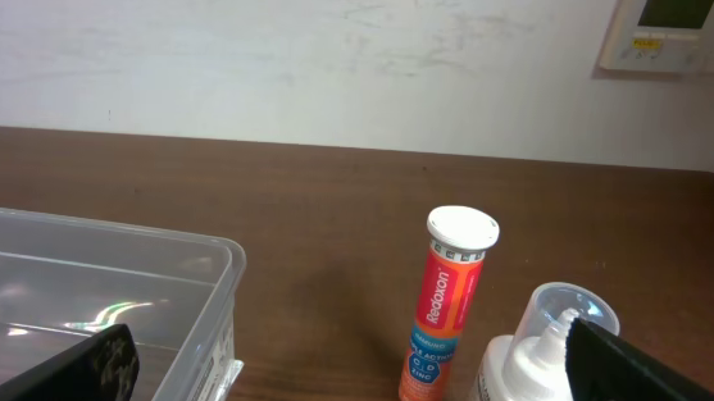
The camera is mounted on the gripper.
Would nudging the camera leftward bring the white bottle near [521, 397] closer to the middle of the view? No.
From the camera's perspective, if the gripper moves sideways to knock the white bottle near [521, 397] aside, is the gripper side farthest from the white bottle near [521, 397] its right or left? Left.
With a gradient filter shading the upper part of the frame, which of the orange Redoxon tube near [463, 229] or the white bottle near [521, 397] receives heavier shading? The orange Redoxon tube.
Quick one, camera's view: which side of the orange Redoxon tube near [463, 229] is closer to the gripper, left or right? Left.
